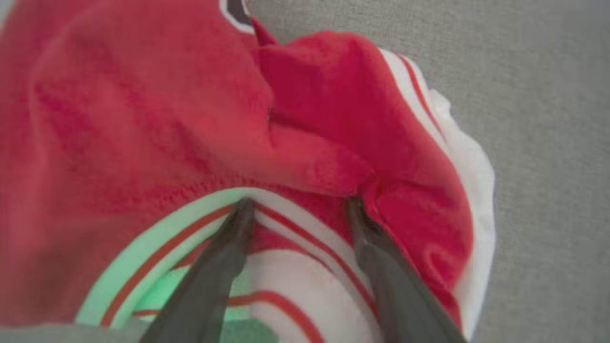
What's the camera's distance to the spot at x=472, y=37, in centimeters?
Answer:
13.5 cm.
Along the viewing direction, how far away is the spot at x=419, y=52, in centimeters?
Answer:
13.2 cm.
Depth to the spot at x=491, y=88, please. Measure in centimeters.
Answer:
12.9 cm.
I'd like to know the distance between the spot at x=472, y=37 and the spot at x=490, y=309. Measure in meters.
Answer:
0.150 m.
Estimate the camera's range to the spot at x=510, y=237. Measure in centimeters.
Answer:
11.6 cm.
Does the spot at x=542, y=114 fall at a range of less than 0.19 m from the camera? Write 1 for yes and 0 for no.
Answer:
1
